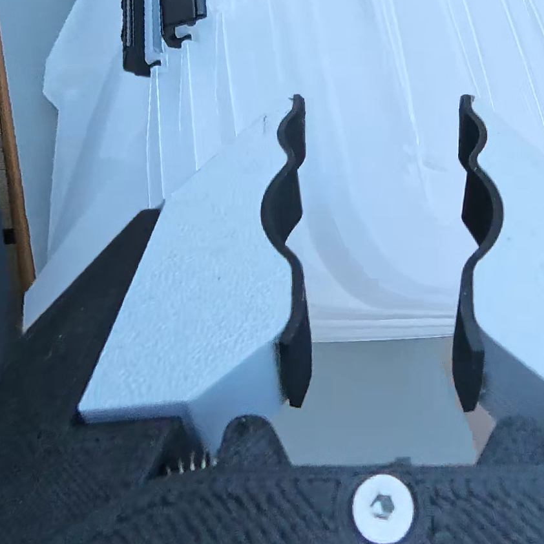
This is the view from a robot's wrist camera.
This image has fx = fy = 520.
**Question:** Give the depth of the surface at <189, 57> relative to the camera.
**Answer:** The depth is 0.239 meters.

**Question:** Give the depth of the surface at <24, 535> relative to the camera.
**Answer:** The depth is 0.065 meters.

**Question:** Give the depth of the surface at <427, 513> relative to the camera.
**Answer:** The depth is 0.055 meters.

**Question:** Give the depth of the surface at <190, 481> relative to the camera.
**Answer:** The depth is 0.061 meters.

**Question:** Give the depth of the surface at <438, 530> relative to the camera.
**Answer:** The depth is 0.053 meters.

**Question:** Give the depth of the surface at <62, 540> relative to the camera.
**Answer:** The depth is 0.060 meters.

